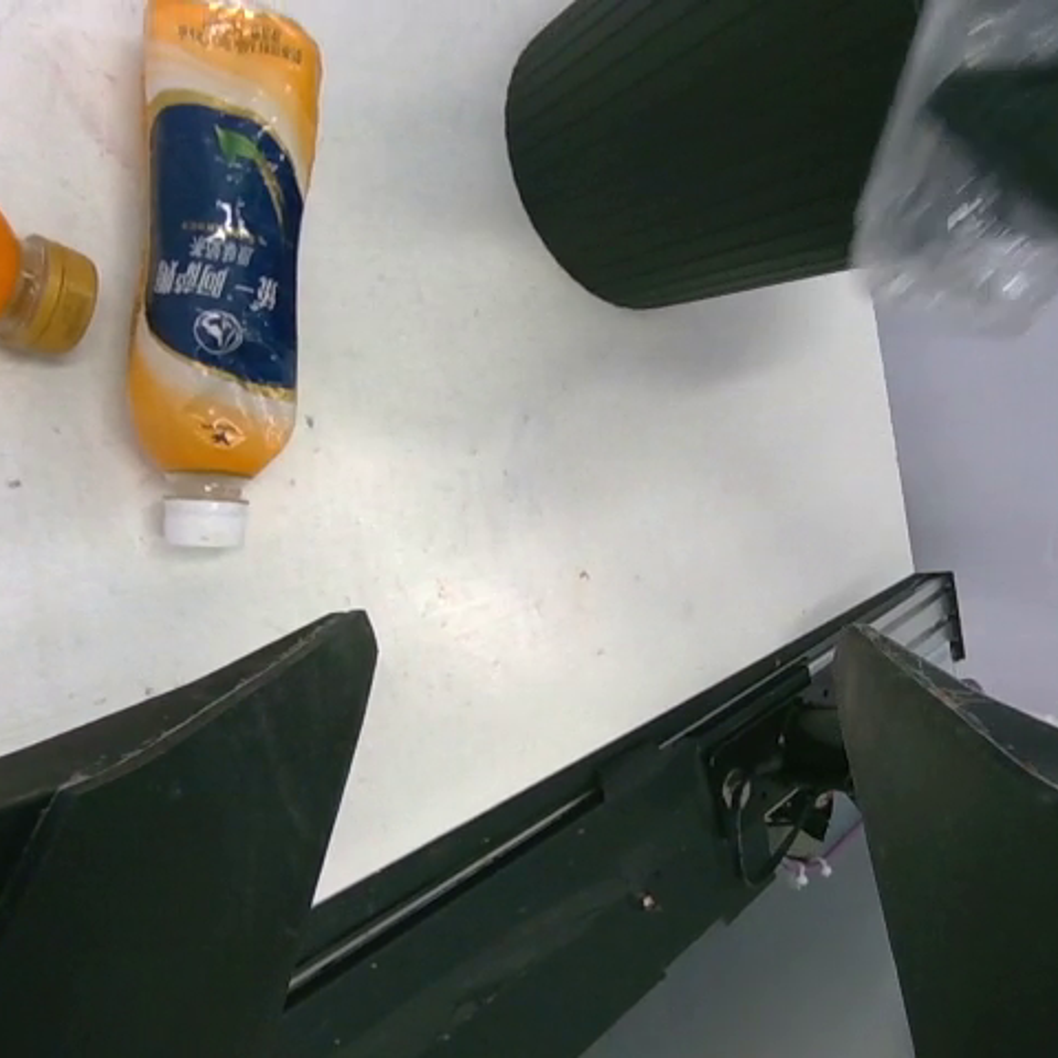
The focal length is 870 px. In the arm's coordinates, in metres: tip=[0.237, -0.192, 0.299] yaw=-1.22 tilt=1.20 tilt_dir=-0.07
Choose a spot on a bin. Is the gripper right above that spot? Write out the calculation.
Bin: pixel (699, 155)
Going straight down, the gripper lands at: (114, 639)
Gap right in the image: about 0.196 m
Gap up in the image: about 0.236 m
Image right, in the arm's axes = (cos(yaw), sin(yaw)) = (cos(-1.22), sin(-1.22)) = (0.344, -0.939)
Image up, in the arm's axes = (-sin(yaw), cos(yaw)) = (0.939, 0.344)
Move = gap right * image right + gap up * image up = 0.196 * (0.344, -0.939) + 0.236 * (0.939, 0.344) = (0.289, -0.103) m
New position = tip + move = (0.237, -0.192) + (0.289, -0.103) = (0.526, -0.295) m
Length of the move = sqrt(0.289^2 + (-0.103)^2) = 0.307 m
Lined up (within 0.02 m)? 0.307 >= 0.02, so no
